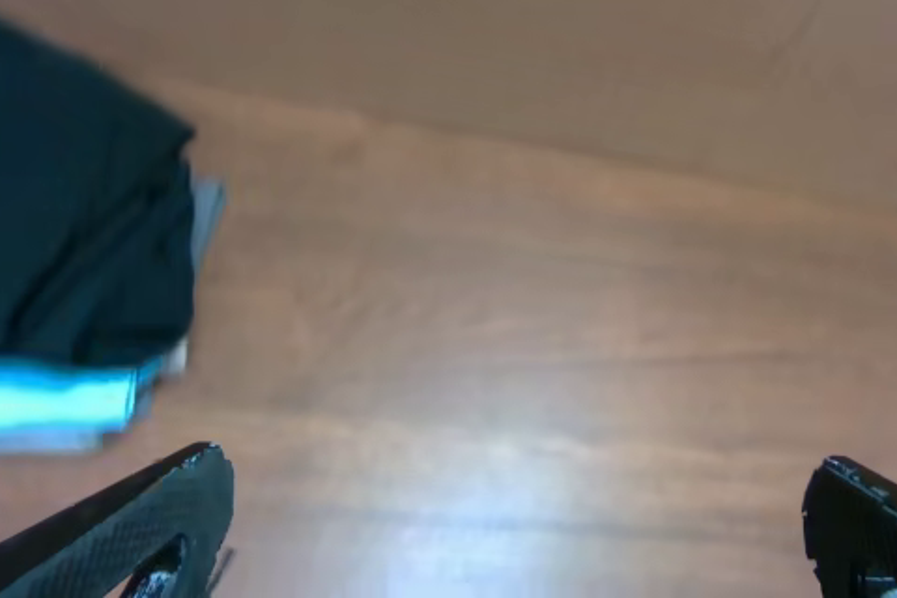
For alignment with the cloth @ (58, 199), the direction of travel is left.
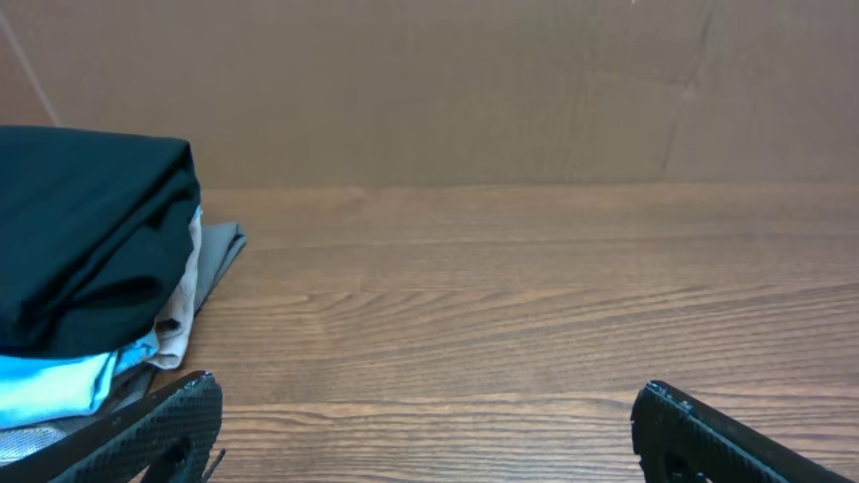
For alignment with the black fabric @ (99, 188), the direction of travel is left.
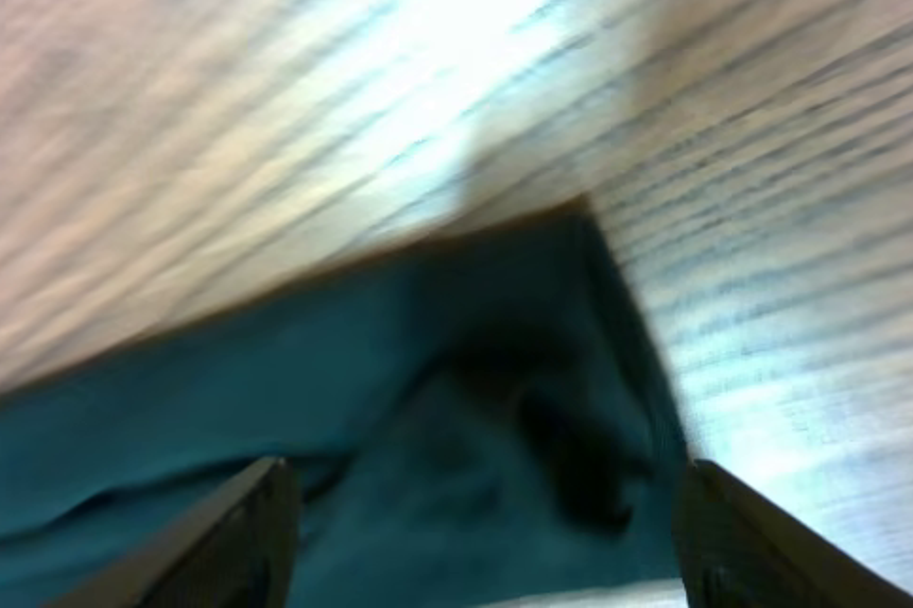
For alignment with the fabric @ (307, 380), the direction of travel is left.
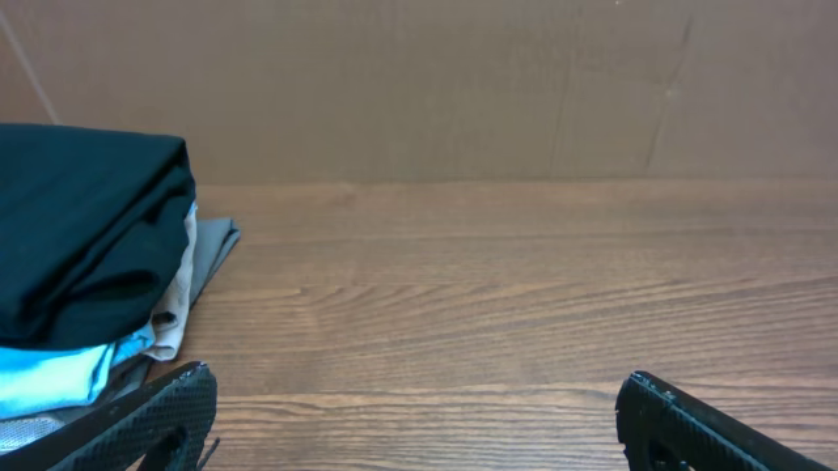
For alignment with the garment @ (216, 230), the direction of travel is left.
